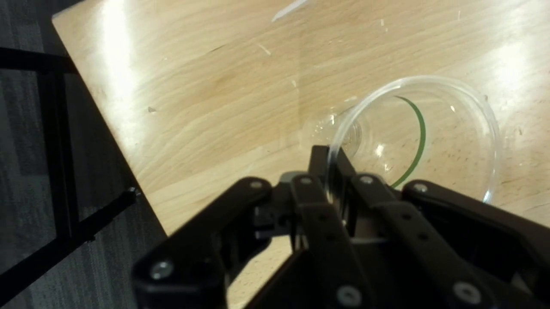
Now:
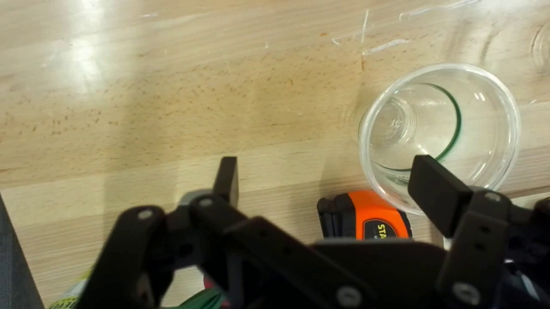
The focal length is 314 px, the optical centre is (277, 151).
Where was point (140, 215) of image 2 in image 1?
on the gripper
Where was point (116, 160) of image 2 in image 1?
hidden
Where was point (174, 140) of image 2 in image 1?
hidden
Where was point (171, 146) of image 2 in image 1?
hidden
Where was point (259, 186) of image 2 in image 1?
hidden
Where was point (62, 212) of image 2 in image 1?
out of view
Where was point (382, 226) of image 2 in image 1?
out of view
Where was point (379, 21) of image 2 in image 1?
out of view
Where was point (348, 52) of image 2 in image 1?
out of view
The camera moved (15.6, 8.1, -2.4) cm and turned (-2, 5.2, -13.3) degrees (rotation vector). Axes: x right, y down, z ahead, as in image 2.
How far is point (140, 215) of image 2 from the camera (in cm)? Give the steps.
Match in image 1: it moves with the camera, so can't triangulate
Depth by eye: about 10.4 cm
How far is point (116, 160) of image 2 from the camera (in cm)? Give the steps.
Match in image 1: hidden, so can't triangulate
Depth by eye: about 30.7 cm
